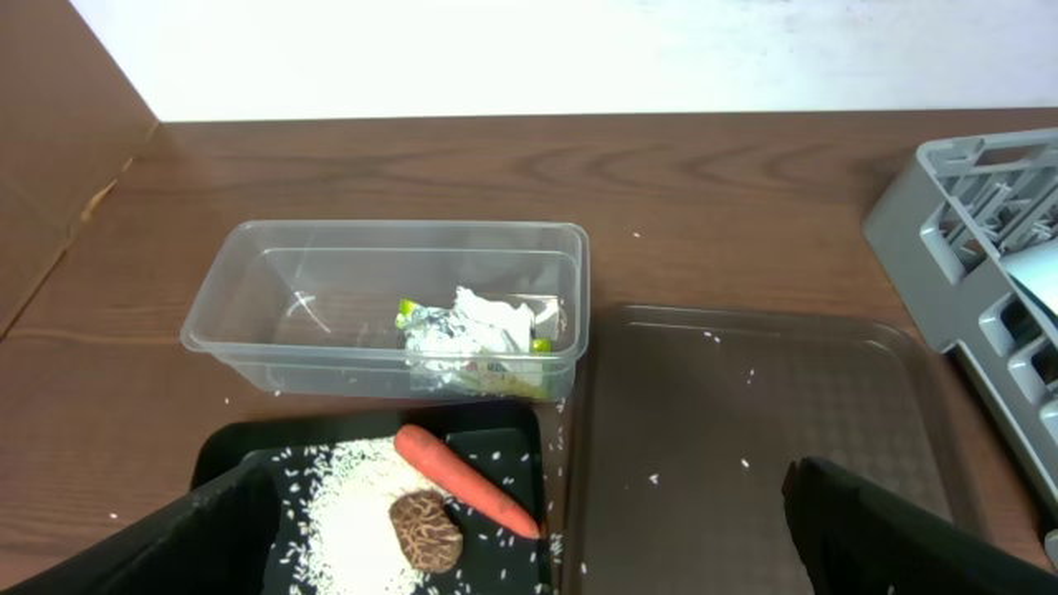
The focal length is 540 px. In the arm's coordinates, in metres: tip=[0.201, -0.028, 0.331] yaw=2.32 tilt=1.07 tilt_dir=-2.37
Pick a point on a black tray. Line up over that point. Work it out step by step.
Black tray: at (514, 455)
Where the gripper would land: below the image
Gap right in the image: about -0.025 m
Gap up in the image: about 0.122 m
Image right, in the arm's axes = (cos(yaw), sin(yaw)) = (cos(2.32), sin(2.32)) = (-0.681, 0.732)
Image up, in the arm's axes = (-sin(yaw), cos(yaw)) = (-0.732, -0.681)
Move = gap right * image right + gap up * image up = -0.025 * (-0.681, 0.732) + 0.122 * (-0.732, -0.681) = (-0.072, -0.101) m
Goal = tip + move = (0.201, -0.028) + (-0.072, -0.101) = (0.129, -0.129) m
Distance to move = sqrt((-0.072)^2 + (-0.101)^2) = 0.124 m
Lined up before the move (within 0.02 m)? 0.124 >= 0.02, so no
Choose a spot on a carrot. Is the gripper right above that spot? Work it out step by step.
Carrot: at (467, 481)
Where the gripper would land: below the image
Gap right in the image: about -0.060 m
Gap up in the image: about 0.095 m
Image right, in the arm's axes = (cos(yaw), sin(yaw)) = (cos(2.32), sin(2.32)) = (-0.681, 0.732)
Image up, in the arm's axes = (-sin(yaw), cos(yaw)) = (-0.732, -0.681)
Move = gap right * image right + gap up * image up = -0.060 * (-0.681, 0.732) + 0.095 * (-0.732, -0.681) = (-0.029, -0.109) m
Goal = tip + move = (0.201, -0.028) + (-0.029, -0.109) = (0.172, -0.137) m
Distance to move = sqrt((-0.029)^2 + (-0.109)^2) = 0.113 m
Lined up (within 0.02 m)? 0.113 >= 0.02, so no
